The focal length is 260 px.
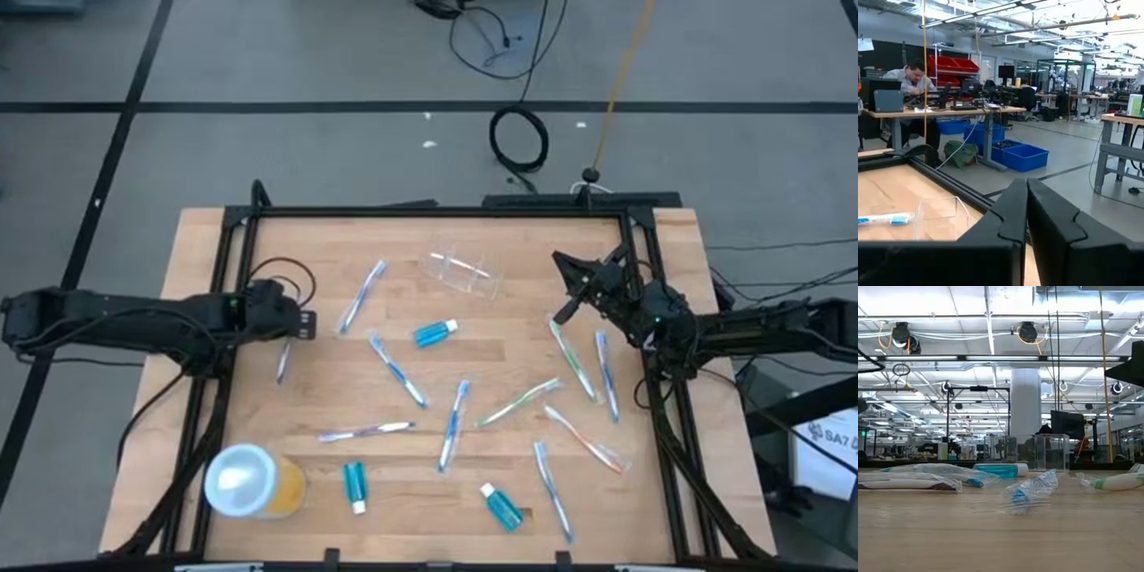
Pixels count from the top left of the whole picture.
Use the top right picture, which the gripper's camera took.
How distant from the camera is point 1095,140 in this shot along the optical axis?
15.768ft

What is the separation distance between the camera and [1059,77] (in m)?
5.674

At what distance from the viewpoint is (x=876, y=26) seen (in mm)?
4581

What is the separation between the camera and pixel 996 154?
3322 mm

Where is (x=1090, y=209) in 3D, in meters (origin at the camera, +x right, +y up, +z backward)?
(0.809, -0.601, -2.319)

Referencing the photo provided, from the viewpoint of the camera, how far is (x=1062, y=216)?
71 mm

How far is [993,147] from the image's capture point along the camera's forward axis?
3361 mm

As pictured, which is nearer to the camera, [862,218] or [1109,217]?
[862,218]

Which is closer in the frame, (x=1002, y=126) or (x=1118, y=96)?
(x=1002, y=126)

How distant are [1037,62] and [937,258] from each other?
585.0 centimetres

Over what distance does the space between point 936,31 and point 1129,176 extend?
4427mm

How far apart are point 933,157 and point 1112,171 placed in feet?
7.688

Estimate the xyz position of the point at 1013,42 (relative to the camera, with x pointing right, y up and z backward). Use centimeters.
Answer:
(25.1, 206.5, -527.6)

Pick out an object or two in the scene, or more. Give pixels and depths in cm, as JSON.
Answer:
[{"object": "person", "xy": [914, 79], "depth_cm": 255.2}]

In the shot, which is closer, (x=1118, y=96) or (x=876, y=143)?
(x=876, y=143)

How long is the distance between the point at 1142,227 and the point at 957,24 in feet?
15.639

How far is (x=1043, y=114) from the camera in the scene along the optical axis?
232.88 inches

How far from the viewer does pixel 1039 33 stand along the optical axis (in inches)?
212.97
